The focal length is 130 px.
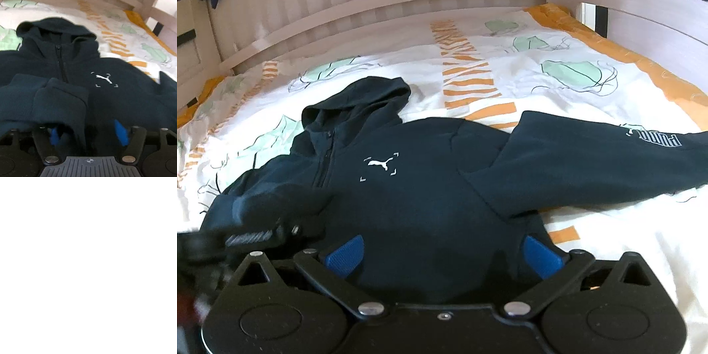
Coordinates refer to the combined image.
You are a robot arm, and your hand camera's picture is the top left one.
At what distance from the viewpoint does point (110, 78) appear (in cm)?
23.6

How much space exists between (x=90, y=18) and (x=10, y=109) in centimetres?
61.4

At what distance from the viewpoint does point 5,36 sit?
0.892ft

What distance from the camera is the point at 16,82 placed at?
0.139 m

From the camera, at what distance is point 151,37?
66.9 cm

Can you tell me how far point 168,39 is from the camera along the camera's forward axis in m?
0.770

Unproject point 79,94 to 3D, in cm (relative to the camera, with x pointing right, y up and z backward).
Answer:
(-1.0, -0.6, -14.8)

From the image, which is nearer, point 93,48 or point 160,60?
point 93,48

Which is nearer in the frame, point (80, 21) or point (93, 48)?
point (93, 48)

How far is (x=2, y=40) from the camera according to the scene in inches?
9.88

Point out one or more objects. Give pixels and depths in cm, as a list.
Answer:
- dark navy zip hoodie [109,60]: 28.1 cm

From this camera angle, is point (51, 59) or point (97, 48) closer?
point (51, 59)

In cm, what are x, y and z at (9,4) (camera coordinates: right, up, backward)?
(-39.3, 42.1, -44.8)

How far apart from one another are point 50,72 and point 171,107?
232 millimetres

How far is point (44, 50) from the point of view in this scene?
236 mm

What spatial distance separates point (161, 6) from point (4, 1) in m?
1.355

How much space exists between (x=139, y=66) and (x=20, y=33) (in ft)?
1.116

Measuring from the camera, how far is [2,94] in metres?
0.121
